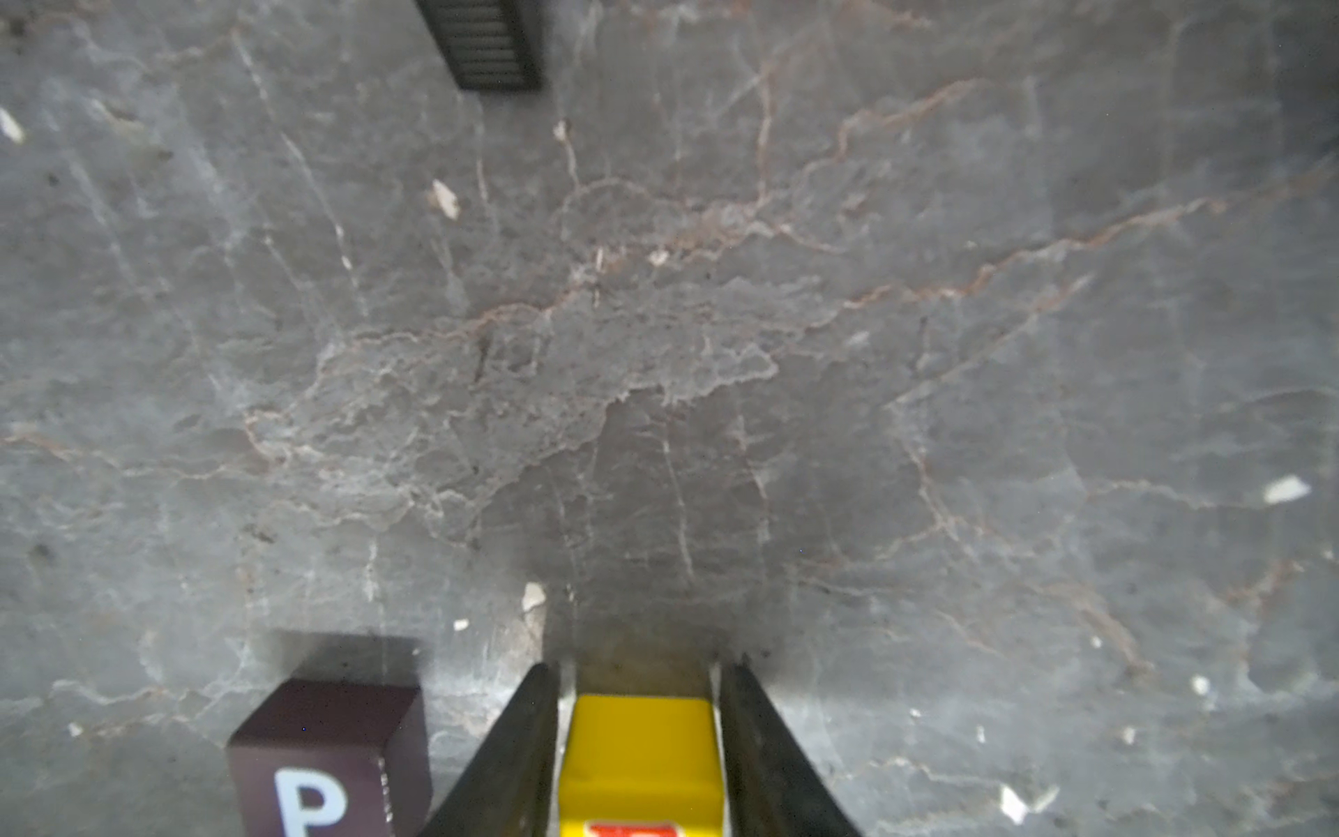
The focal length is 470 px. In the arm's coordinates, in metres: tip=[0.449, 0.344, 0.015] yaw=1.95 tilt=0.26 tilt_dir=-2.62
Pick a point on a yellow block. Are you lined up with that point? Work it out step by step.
Yellow block: at (639, 777)
Going straight down, the gripper lands at: (648, 685)
Offset right in the image ≈ -0.001 m
Offset up in the image ≈ -0.004 m
Image right, in the arm's axes = (cos(yaw), sin(yaw)) = (cos(1.95), sin(1.95)) = (-0.370, 0.929)
Image up, in the arm's axes = (-sin(yaw), cos(yaw)) = (-0.929, -0.370)
Move = offset right × image right + offset up × image up = -0.001 × (-0.370, 0.929) + (-0.004) × (-0.929, -0.370) = (0.004, 0.001) m
Goal = tip + move = (0.449, 0.344) + (0.004, 0.001) = (0.453, 0.345) m
Length of the move = √(0.004² + 0.001²) = 0.004 m
Lined up (within 0.02 m)? 0.004 < 0.02, so yes
